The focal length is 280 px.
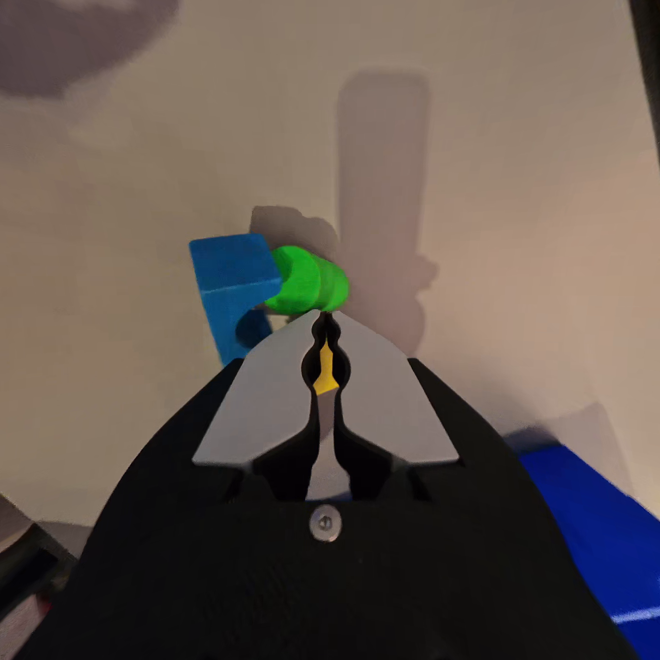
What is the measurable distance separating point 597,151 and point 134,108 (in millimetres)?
262

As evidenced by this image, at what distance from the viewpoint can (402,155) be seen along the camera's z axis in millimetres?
159

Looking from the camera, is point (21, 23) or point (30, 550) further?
point (30, 550)

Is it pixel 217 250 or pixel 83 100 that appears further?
pixel 83 100

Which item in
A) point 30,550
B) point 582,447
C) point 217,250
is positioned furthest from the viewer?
point 30,550

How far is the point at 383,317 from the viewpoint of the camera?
0.630 feet

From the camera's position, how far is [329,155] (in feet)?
0.529

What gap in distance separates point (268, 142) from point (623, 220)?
21.4cm

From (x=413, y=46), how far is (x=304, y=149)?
7.4 centimetres

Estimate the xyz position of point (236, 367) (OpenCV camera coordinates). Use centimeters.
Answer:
(-3.1, 1.3, 9.3)

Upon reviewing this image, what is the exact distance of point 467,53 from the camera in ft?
0.468

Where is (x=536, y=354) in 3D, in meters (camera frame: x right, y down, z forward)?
(0.145, 0.017, 0.194)

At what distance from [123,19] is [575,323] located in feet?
1.044

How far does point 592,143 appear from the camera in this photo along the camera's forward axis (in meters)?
0.153

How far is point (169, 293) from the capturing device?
194 millimetres

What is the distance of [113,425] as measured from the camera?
236 millimetres

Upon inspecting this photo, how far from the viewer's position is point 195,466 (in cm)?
6.4
